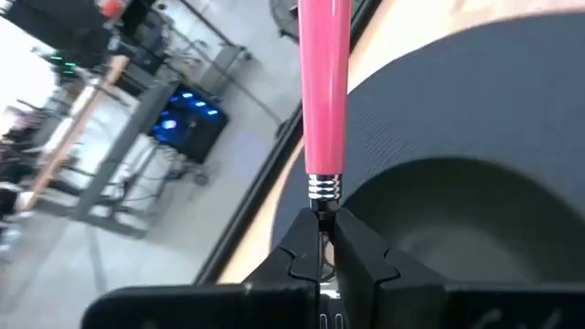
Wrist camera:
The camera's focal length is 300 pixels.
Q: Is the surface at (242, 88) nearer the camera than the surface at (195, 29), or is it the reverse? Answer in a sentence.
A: Looking at the surface at (242, 88) and the surface at (195, 29), the camera sits closer to the surface at (242, 88).
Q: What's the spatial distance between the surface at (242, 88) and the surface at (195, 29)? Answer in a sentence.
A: Taking depth into account, the surface at (242, 88) and the surface at (195, 29) are 1.0 m apart.
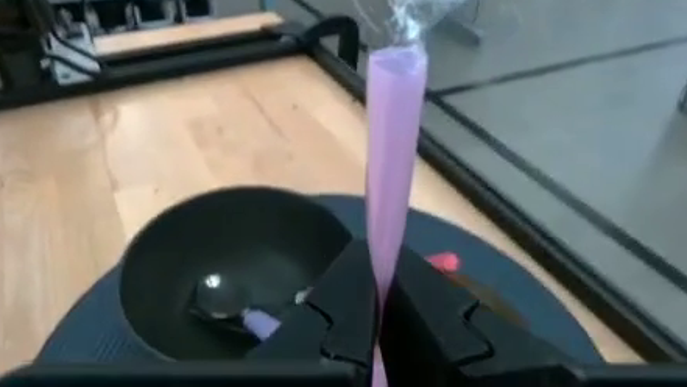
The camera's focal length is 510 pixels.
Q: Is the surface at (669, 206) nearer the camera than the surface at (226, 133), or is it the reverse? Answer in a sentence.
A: Looking at the surface at (669, 206) and the surface at (226, 133), the camera sits closer to the surface at (226, 133).
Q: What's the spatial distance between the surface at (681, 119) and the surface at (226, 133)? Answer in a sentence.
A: Taking depth into account, the surface at (681, 119) and the surface at (226, 133) are 2.4 m apart.
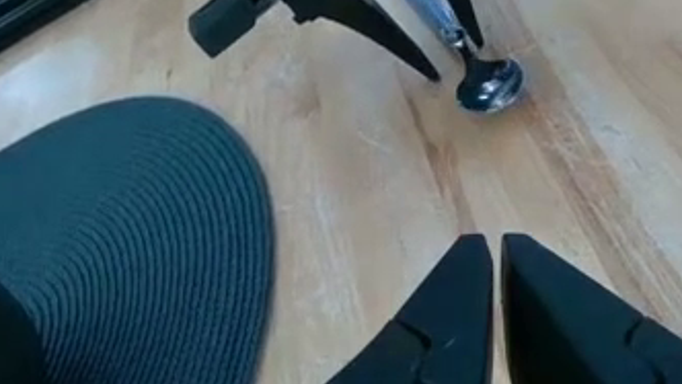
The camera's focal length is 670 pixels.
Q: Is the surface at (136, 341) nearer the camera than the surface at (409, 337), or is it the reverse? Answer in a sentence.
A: Looking at the surface at (136, 341) and the surface at (409, 337), the camera sits closer to the surface at (409, 337).
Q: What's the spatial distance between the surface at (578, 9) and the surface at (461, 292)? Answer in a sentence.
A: Taking depth into account, the surface at (578, 9) and the surface at (461, 292) are 0.3 m apart.
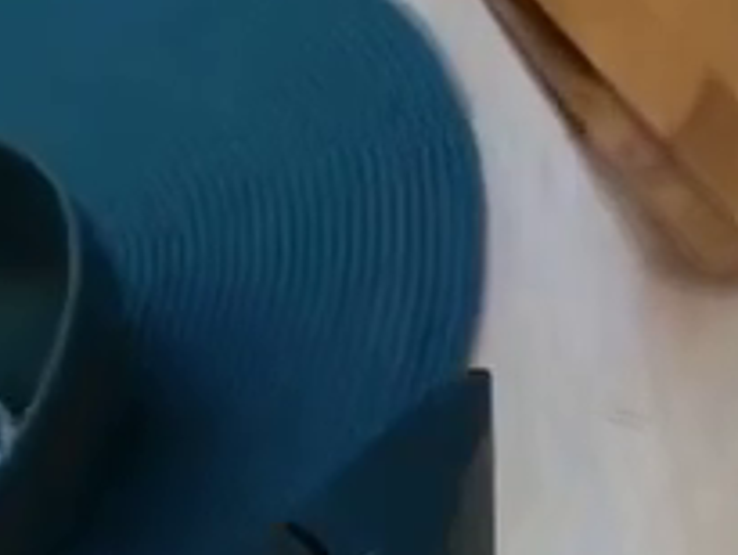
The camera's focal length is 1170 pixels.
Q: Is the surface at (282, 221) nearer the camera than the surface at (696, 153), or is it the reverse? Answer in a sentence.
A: Looking at the surface at (282, 221) and the surface at (696, 153), the camera sits closer to the surface at (696, 153).
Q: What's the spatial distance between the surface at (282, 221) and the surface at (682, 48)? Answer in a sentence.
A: Taking depth into account, the surface at (282, 221) and the surface at (682, 48) are 0.2 m apart.
